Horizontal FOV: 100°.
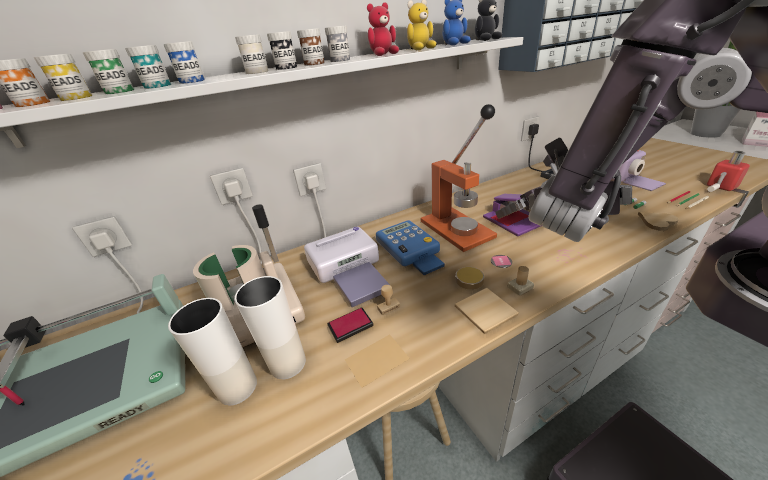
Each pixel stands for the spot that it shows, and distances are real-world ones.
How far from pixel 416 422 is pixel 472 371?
15.93 inches

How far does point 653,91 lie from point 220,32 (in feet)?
2.646

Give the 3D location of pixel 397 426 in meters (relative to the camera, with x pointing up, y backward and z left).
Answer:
(-0.760, -1.314, -0.055)

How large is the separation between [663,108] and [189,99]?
0.986 m

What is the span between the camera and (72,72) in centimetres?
56.5

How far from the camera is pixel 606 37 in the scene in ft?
3.691

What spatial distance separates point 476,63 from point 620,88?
887 millimetres

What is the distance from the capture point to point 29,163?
0.660 m

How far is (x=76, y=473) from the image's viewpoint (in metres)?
0.523

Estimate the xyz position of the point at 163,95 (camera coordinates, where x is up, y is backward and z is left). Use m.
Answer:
(0.264, -0.590, 0.403)

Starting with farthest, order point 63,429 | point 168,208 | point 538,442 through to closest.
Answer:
1. point 538,442
2. point 168,208
3. point 63,429

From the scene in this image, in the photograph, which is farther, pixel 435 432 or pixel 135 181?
pixel 435 432

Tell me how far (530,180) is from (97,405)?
1408 millimetres

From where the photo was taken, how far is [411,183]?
1155mm

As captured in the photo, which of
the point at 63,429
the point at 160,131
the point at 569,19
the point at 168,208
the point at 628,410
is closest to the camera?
the point at 63,429

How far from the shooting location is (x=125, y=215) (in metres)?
0.781

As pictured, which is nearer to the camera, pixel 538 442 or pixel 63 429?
pixel 63 429

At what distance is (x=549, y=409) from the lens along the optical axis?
113.7cm

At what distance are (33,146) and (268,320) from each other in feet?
2.028

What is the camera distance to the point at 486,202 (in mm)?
1161

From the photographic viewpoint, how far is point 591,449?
97.2cm

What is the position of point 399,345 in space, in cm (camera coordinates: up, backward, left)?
(-22.1, -67.5, -3.2)

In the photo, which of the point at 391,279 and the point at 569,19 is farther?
the point at 569,19
